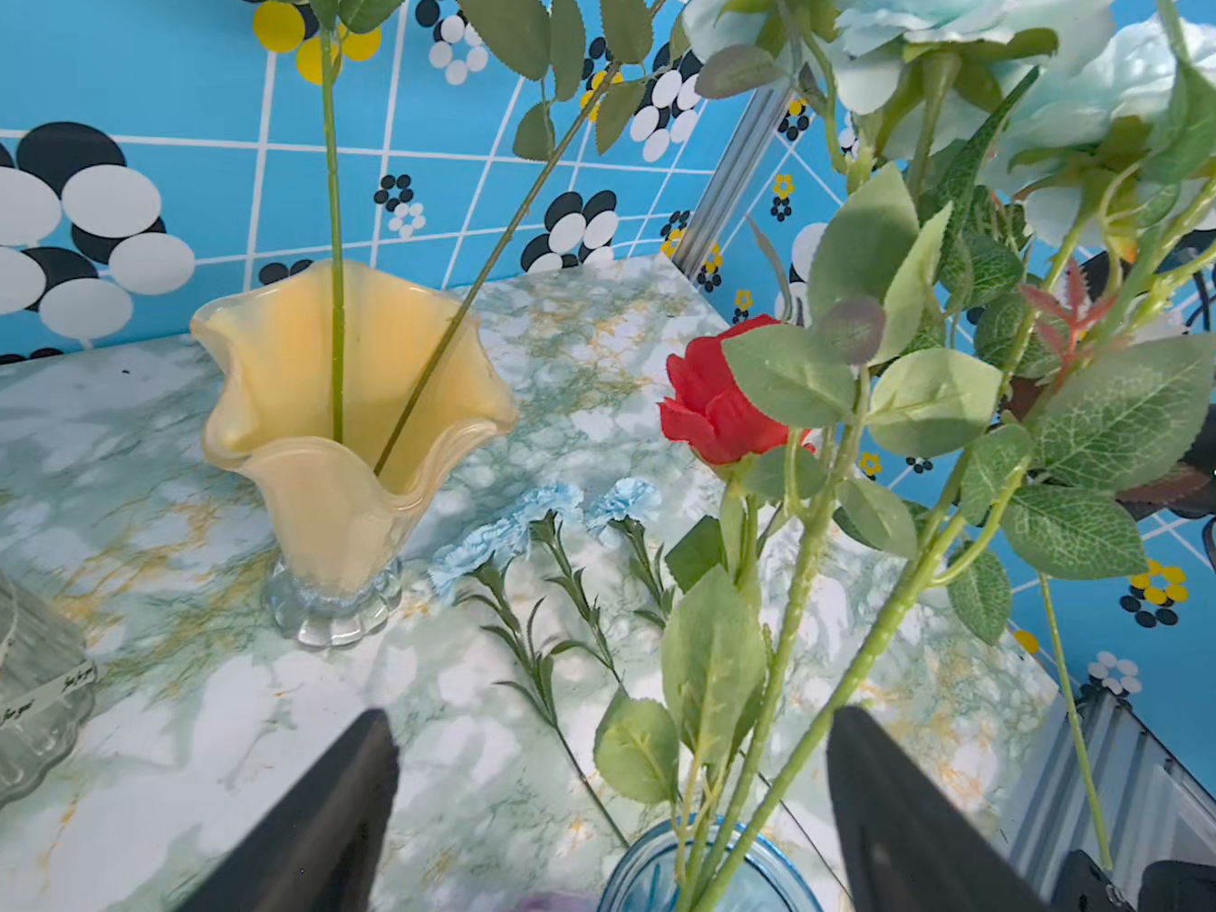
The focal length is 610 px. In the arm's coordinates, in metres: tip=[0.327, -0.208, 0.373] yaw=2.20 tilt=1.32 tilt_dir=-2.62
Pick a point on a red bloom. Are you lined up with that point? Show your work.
Red bloom: at (713, 419)
Going straight down, the gripper lands: below the picture
Error right in the picture: about 0.070 m
Error up in the picture: about 0.141 m
Picture right, in the arm's axes = (cos(yaw), sin(yaw)) = (cos(2.20), sin(2.20)) = (-0.589, 0.808)
Picture up, in the arm's axes = (-sin(yaw), cos(yaw)) = (-0.808, -0.589)
Move = error right * picture right + error up * picture up = 0.070 * (-0.589, 0.808) + 0.141 * (-0.808, -0.589) = (-0.155, -0.026) m
Goal = tip + move = (0.327, -0.208) + (-0.155, -0.026) = (0.172, -0.234) m
Length of the move = sqrt((-0.155)^2 + (-0.026)^2) = 0.157 m
Lined up (within 0.02 m)? 0.157 >= 0.02, so no
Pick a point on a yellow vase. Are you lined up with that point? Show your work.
Yellow vase: at (345, 513)
Going straight down, the gripper lands: below the picture
Error right in the picture: about -0.064 m
Error up in the picture: about 0.142 m
Picture right, in the arm's axes = (cos(yaw), sin(yaw)) = (cos(2.20), sin(2.20)) = (-0.589, 0.808)
Picture up, in the arm's axes = (-sin(yaw), cos(yaw)) = (-0.808, -0.589)
Move = error right * picture right + error up * picture up = -0.064 * (-0.589, 0.808) + 0.142 * (-0.808, -0.589) = (-0.077, -0.135) m
Goal = tip + move = (0.327, -0.208) + (-0.077, -0.135) = (0.250, -0.343) m
Length of the move = sqrt((-0.077)^2 + (-0.135)^2) = 0.155 m
Lined up (within 0.02 m)? 0.155 >= 0.02, so no
